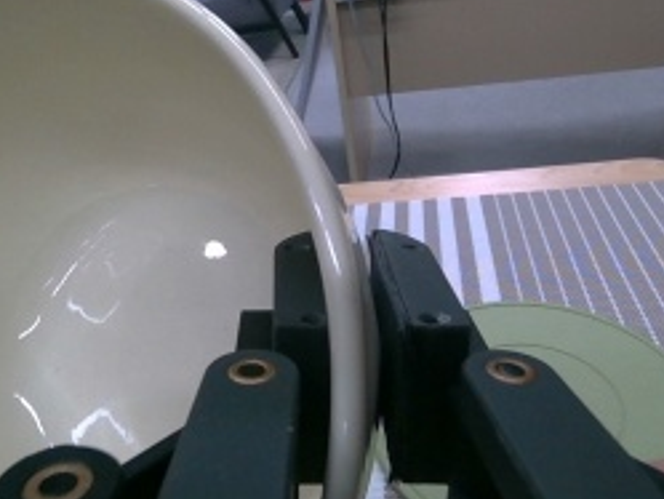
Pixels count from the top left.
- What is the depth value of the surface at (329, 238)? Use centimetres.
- 8.2 cm
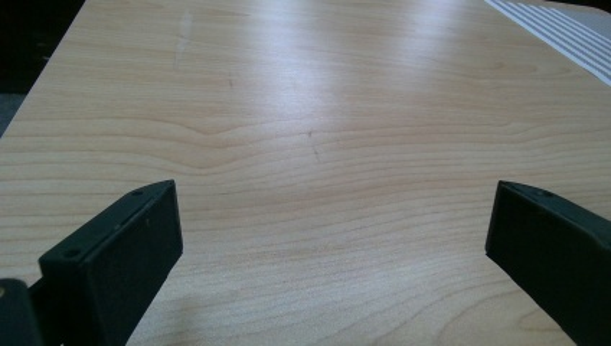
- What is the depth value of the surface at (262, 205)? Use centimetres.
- 14.6 cm
